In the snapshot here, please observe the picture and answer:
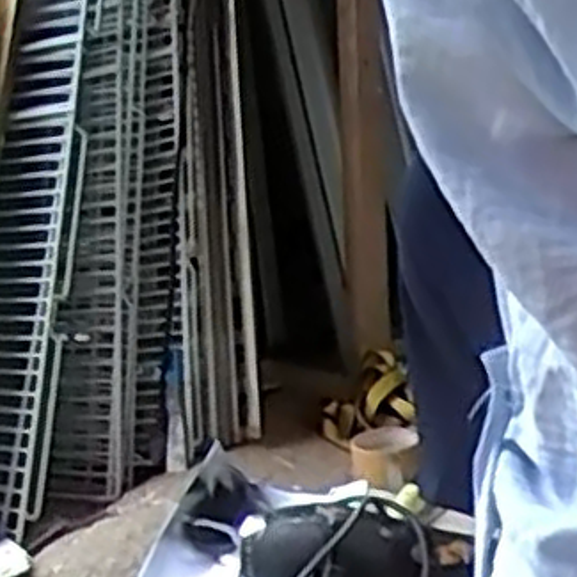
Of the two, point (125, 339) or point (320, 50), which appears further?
point (320, 50)

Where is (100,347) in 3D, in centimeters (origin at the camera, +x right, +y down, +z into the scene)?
(-21.7, 6.7, 127.2)

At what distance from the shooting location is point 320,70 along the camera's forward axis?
155.9 cm

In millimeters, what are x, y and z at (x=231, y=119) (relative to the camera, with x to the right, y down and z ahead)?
(-68, -202, 1325)

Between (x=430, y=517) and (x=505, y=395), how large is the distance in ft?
2.696

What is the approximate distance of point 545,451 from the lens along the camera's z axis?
12.56 inches

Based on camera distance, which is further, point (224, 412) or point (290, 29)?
point (290, 29)

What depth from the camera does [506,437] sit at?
34.7 centimetres

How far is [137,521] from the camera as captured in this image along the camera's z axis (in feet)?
3.658

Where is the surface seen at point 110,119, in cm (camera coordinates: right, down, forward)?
(-20.6, -19.5, 127.3)

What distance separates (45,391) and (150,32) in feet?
1.477

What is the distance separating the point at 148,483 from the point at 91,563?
17.1 centimetres

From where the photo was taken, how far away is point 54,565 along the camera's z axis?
3.395 ft

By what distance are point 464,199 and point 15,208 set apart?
98.9 cm

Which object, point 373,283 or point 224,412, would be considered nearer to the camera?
point 224,412

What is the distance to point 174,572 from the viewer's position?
3.366 feet

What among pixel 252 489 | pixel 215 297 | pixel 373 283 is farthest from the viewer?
pixel 373 283

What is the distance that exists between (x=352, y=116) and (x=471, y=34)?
3.820 feet

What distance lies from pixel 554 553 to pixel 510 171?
0.102 metres

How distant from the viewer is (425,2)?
0.261 m

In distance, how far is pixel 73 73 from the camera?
4.014 feet

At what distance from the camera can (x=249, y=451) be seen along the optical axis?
1262 mm

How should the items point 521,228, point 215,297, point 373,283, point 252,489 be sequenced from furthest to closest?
point 373,283
point 215,297
point 252,489
point 521,228
